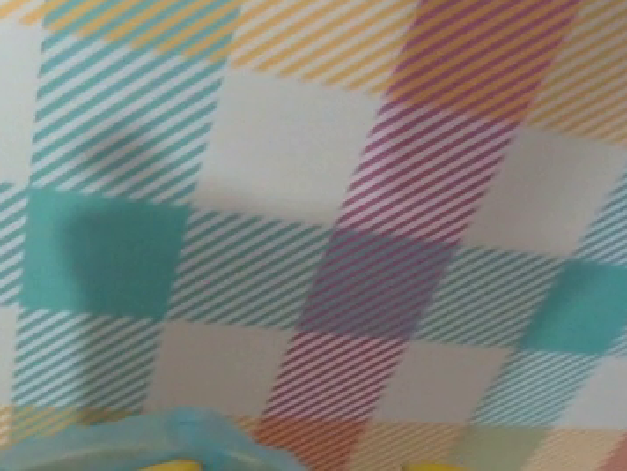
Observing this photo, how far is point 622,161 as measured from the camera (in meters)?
0.44

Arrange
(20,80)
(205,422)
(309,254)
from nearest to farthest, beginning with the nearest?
1. (205,422)
2. (20,80)
3. (309,254)

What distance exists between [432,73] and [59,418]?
0.34m

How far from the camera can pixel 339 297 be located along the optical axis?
458 mm

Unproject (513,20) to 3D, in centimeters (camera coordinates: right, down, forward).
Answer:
(10.5, -11.2, 36.4)

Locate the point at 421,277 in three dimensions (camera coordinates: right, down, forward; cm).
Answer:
(7.2, 2.8, 46.2)

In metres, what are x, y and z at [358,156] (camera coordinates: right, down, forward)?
(0.025, -0.045, 0.395)

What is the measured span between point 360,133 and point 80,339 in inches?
8.57

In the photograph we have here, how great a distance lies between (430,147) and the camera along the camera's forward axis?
1.316 feet

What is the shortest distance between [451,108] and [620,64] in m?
0.10

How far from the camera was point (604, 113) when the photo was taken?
412mm

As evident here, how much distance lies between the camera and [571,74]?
15.40 inches

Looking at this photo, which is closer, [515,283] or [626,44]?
[626,44]

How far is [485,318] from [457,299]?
3.4 centimetres

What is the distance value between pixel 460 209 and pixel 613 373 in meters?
0.25

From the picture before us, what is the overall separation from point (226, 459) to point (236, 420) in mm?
210

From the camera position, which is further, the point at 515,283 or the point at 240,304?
the point at 515,283

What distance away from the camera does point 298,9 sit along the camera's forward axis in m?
0.34

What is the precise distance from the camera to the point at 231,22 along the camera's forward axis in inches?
13.14

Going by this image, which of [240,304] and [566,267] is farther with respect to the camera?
[566,267]

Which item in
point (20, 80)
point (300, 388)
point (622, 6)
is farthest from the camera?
point (300, 388)

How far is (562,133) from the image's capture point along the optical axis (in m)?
0.41

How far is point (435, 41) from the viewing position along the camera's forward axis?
362 mm
